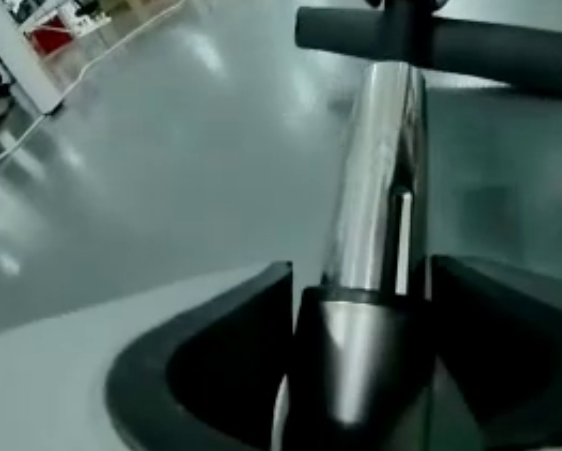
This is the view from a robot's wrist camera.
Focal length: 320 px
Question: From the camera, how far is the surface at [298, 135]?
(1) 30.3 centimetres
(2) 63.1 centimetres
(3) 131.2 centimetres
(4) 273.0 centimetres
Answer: (1) 30.3 centimetres

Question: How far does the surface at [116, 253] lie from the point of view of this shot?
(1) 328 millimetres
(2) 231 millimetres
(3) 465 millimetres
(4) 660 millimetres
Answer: (1) 328 millimetres

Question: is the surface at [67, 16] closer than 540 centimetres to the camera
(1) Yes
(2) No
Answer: (1) Yes

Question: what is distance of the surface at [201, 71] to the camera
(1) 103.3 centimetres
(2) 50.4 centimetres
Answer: (2) 50.4 centimetres

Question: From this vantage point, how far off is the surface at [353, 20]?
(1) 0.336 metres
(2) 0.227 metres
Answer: (2) 0.227 metres

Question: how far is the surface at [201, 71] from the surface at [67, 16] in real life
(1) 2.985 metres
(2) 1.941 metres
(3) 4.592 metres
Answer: (1) 2.985 metres

